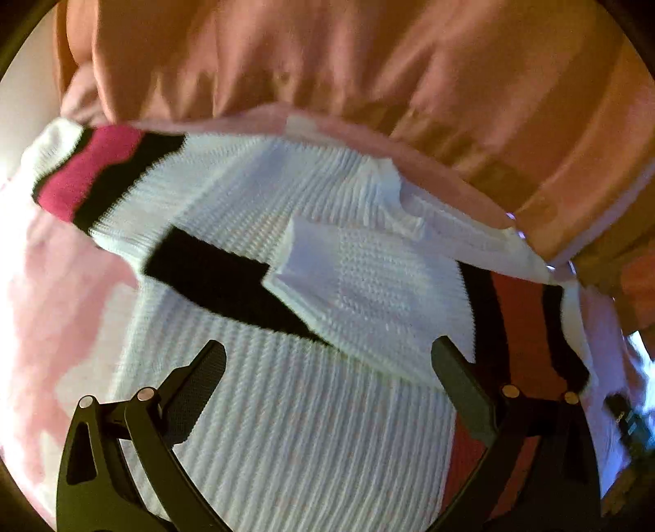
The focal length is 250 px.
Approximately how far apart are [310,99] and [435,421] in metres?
0.338

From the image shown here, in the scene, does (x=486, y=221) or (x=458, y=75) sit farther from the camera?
(x=486, y=221)

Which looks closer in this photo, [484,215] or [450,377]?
[450,377]

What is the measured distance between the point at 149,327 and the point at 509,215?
0.430 meters

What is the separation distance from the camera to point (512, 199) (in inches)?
11.46

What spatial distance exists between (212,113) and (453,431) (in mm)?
376

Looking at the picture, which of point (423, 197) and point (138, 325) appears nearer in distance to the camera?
point (138, 325)

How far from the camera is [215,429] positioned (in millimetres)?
96

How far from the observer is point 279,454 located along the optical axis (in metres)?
0.097

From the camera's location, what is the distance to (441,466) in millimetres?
105

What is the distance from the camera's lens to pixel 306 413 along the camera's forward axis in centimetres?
11.2

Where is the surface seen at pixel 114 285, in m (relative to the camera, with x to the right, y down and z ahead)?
(-0.142, 0.013, 0.123)

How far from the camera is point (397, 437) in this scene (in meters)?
0.113

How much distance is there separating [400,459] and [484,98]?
13.19 inches

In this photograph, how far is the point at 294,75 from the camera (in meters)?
0.223

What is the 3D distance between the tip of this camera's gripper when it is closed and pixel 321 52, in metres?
0.258

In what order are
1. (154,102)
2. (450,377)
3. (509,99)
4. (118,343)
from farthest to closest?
(154,102) > (509,99) > (118,343) > (450,377)

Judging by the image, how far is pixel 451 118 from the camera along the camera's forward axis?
0.235 meters

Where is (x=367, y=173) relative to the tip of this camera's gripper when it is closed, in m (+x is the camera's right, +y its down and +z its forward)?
(0.037, -0.118, 0.086)

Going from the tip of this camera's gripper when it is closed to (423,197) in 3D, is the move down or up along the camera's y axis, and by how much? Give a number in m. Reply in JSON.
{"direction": "up", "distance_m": 0.102}

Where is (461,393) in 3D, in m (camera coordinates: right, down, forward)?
(0.049, 0.046, 0.073)

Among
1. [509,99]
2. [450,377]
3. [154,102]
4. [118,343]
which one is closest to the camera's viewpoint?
[450,377]

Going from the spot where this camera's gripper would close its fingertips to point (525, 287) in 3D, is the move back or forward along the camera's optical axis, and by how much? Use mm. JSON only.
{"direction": "forward", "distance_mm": 97}

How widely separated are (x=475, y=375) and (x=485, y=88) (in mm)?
281

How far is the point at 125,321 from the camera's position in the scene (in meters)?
0.115

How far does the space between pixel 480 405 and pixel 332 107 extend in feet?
1.037

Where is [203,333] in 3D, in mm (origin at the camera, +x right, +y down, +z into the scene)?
(-67, 37, 122)
